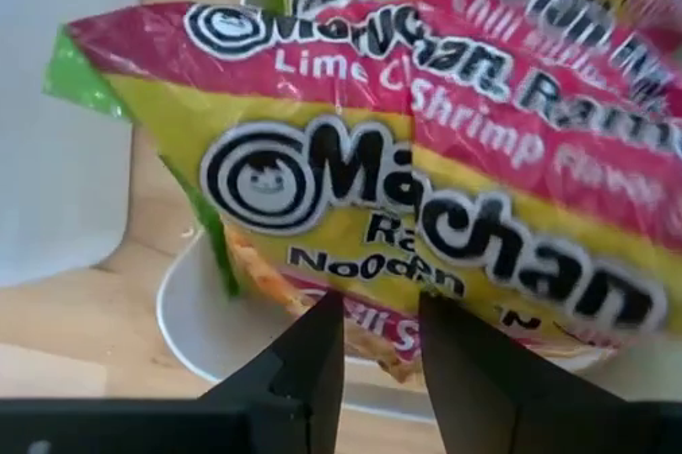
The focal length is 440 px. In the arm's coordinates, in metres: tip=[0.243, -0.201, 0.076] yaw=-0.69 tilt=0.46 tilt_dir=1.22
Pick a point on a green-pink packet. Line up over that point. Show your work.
Green-pink packet: pixel (446, 263)
Going straight down, the gripper lands at: (386, 312)
Offset right in the image ≈ 0.013 m
Offset up in the image ≈ 0.012 m
Image right, in the arm's axes = (cos(yaw), sin(yaw)) = (cos(-0.69), sin(-0.69)) = (0.771, -0.637)
Image up, in the arm's axes = (-sin(yaw), cos(yaw)) = (0.637, 0.771)
Move = offset right · image right + offset up · image up = 0.013 · (0.771, -0.637) + 0.012 · (0.637, 0.771) = (0.018, 0.001) m
Goal = tip + move = (0.243, -0.201) + (0.018, 0.001) = (0.261, -0.200) m
Distance to move = √(0.018² + 0.001²) = 0.018 m
Lined up to begin with (within 0.02 m)? 0.018 < 0.02, so yes
